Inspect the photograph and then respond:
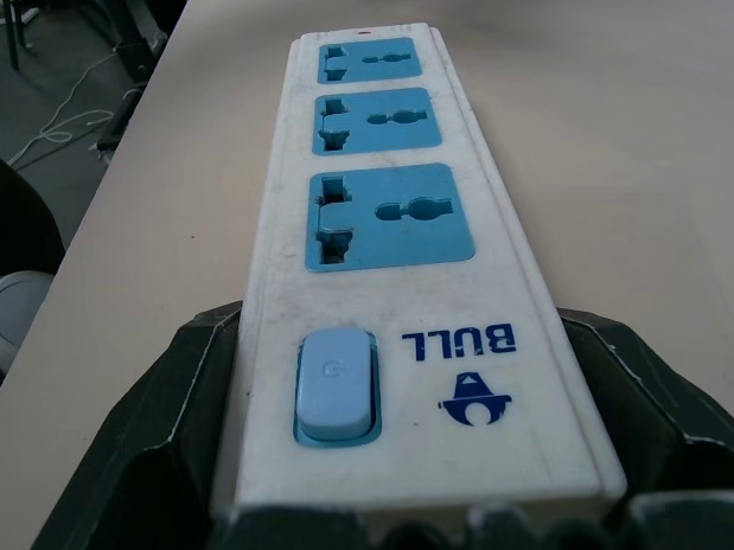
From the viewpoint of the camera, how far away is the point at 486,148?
112mm

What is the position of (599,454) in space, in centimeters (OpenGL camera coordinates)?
(3.1, -2.4, -6.2)

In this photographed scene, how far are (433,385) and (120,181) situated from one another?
178 millimetres

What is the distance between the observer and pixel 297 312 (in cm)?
7.9

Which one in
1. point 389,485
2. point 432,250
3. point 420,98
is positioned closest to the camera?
point 389,485

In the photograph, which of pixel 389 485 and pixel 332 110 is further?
pixel 332 110

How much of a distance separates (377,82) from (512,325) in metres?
0.087

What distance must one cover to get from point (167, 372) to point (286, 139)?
0.229 ft

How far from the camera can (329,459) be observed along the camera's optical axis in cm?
6.3

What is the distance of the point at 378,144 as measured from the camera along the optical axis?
112 mm

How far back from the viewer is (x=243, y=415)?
0.068 m

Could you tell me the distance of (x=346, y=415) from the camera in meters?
0.064

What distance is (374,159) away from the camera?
0.108m

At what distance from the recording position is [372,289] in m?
0.081

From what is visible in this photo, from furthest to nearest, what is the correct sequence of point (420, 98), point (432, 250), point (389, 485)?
point (420, 98)
point (432, 250)
point (389, 485)

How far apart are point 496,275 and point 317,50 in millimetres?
108

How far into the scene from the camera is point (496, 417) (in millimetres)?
65

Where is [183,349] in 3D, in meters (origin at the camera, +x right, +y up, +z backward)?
(-0.028, -0.011, -0.069)

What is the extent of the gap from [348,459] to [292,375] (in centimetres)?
1.6

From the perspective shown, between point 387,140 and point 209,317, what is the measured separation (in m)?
0.061

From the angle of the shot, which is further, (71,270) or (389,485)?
(71,270)

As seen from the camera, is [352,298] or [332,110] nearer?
[352,298]

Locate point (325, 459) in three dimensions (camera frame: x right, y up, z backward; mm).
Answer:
(-6, -25, -63)
